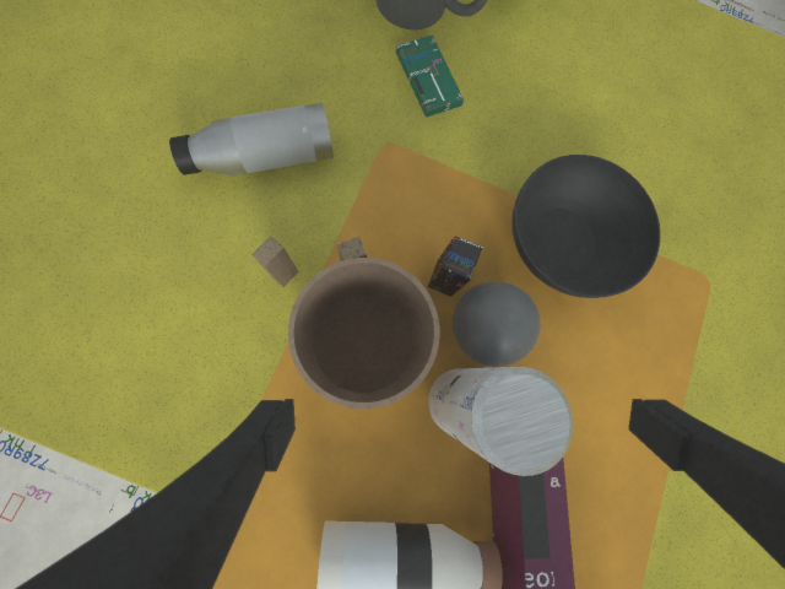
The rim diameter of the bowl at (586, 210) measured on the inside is 119 mm.
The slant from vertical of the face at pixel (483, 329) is 53 deg.
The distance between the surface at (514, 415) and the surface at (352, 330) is 163 mm.
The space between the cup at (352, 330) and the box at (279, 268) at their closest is 38 mm.
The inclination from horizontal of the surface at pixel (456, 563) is 36 deg.
